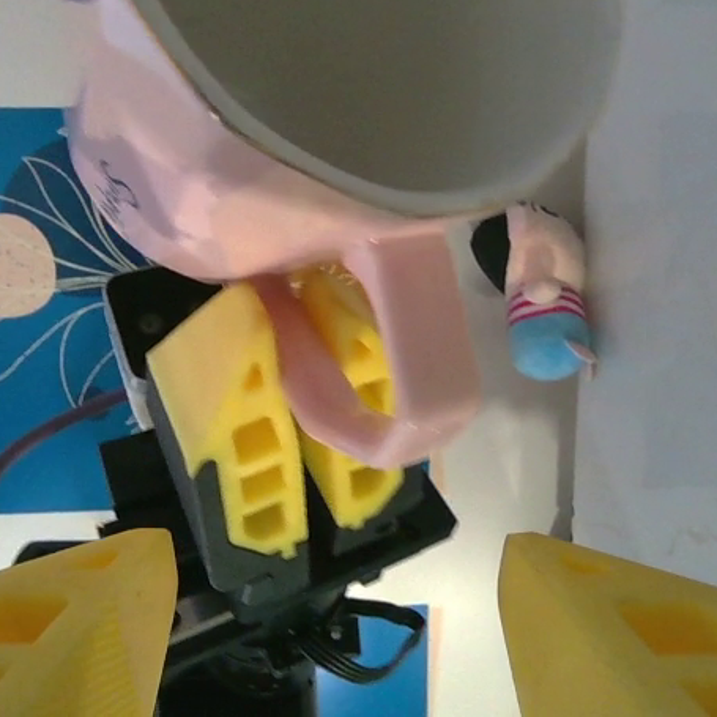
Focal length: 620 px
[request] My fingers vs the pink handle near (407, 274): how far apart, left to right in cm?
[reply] Right: 1.0 centimeters.
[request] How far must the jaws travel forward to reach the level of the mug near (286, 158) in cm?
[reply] 0.8 centimeters.
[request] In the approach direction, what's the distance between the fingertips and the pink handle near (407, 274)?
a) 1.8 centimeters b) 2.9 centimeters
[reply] a
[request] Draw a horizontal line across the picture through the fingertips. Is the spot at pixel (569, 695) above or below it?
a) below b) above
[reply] a
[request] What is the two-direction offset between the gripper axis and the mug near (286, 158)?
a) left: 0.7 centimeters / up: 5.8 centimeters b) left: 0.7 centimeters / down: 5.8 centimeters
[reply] a
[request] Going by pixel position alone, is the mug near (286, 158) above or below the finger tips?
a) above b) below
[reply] a
